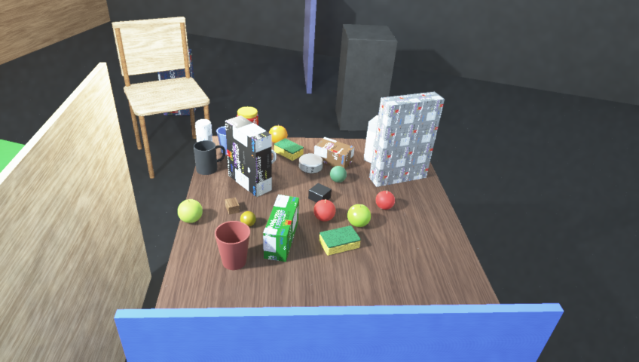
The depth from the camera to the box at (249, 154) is 1.4m.
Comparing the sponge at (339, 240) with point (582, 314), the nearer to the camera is the sponge at (339, 240).
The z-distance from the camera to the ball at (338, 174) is 1.5m.
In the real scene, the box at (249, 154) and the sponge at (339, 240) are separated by 0.4m, point to point.
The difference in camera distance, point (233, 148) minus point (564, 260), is -1.0m.
